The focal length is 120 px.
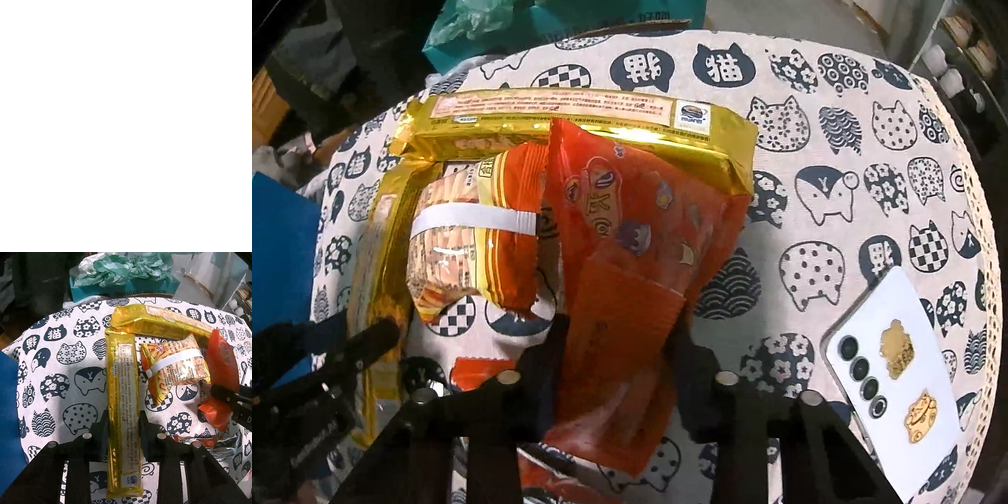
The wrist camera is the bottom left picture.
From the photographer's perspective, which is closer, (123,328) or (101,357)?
(123,328)

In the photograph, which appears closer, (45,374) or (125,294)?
(45,374)

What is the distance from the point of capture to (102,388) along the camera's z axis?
0.460 feet

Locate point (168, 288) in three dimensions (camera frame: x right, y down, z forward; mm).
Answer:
(138, -290, 284)

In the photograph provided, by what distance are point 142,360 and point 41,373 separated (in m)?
0.133

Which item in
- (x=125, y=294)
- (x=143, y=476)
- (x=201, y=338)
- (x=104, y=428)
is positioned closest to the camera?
(x=104, y=428)

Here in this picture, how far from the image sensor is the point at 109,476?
0.279 feet

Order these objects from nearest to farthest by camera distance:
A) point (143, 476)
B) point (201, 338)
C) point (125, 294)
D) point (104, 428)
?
1. point (104, 428)
2. point (143, 476)
3. point (201, 338)
4. point (125, 294)

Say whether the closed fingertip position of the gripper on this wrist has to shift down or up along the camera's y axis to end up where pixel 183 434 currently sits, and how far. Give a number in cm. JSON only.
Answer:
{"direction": "down", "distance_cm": 3.6}

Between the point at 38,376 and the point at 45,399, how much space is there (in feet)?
0.114

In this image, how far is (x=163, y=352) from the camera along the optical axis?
11.7cm

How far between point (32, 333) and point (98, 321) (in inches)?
4.56

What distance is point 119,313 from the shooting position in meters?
0.121

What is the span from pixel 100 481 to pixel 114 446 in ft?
0.210

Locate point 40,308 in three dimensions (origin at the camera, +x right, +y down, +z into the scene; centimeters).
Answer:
(-22.2, -18.6, 21.2)

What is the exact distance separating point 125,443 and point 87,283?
0.313 meters

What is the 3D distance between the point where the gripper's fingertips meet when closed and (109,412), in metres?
0.026

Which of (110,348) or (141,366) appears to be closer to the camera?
(110,348)

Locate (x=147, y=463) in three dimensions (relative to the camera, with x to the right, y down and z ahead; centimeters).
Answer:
(2.8, 10.5, 11.7)

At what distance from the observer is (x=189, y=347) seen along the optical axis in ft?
0.355

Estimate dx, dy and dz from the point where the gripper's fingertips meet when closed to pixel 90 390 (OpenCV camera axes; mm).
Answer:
(-39, -25, 7)

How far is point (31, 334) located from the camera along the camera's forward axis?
0.472ft

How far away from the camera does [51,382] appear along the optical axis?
12.8 centimetres

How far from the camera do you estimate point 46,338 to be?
0.476 feet

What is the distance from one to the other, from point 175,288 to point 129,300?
0.263 meters

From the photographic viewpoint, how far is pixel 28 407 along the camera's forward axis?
0.115m

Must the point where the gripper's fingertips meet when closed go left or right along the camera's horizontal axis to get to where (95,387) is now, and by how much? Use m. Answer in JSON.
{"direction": "left", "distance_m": 0.033}
